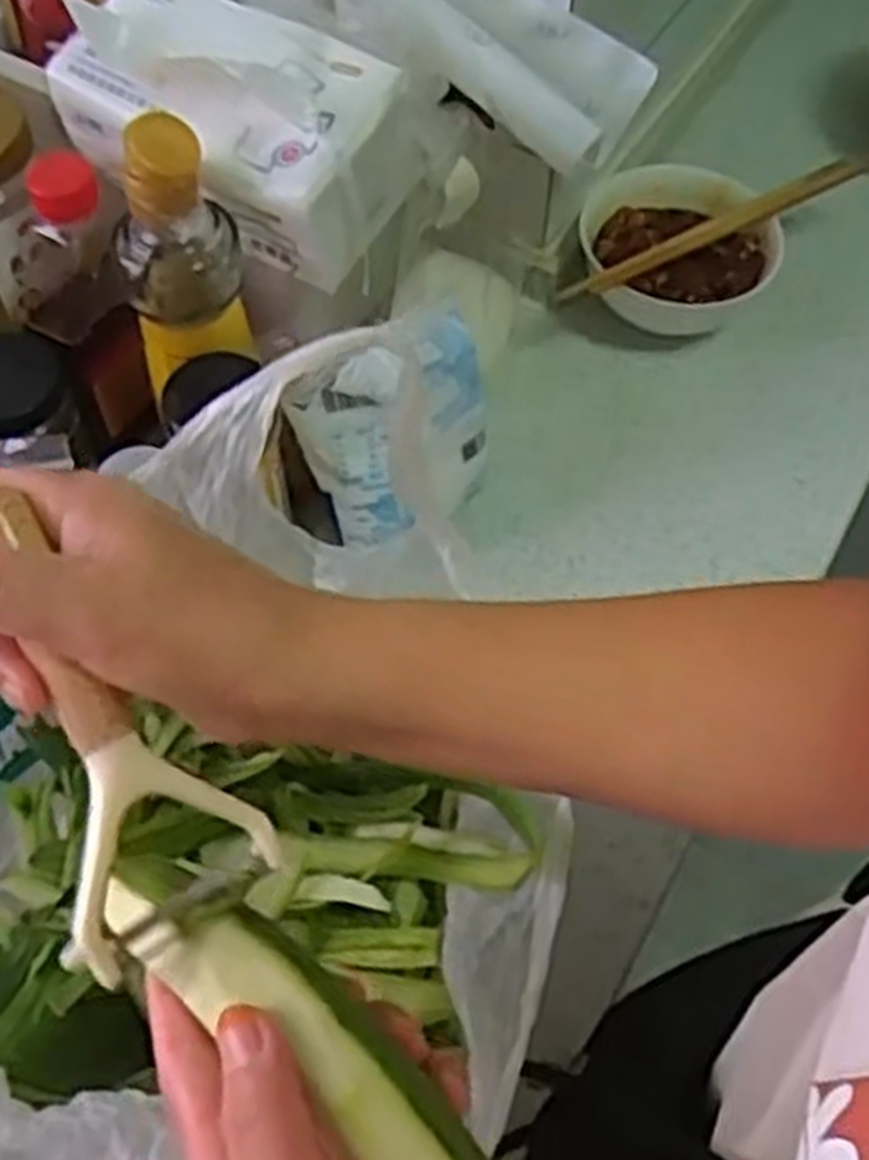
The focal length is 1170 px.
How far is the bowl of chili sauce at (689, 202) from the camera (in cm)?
75.8
